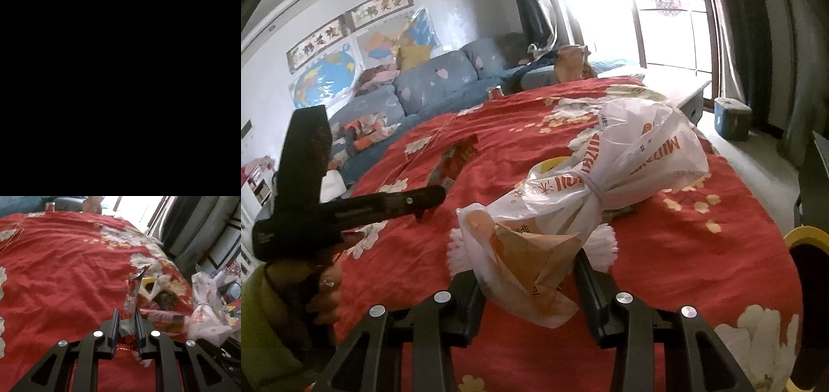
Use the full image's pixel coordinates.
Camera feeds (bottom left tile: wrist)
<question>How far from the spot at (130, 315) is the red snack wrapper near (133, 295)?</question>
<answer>~0.021 m.</answer>
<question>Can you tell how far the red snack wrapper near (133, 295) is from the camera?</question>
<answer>~0.115 m.</answer>
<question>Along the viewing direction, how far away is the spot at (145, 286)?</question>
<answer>~0.226 m.</answer>
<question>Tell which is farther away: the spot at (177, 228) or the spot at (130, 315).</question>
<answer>The spot at (177, 228).</answer>
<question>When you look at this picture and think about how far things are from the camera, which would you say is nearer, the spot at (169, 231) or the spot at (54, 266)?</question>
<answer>The spot at (54, 266).</answer>
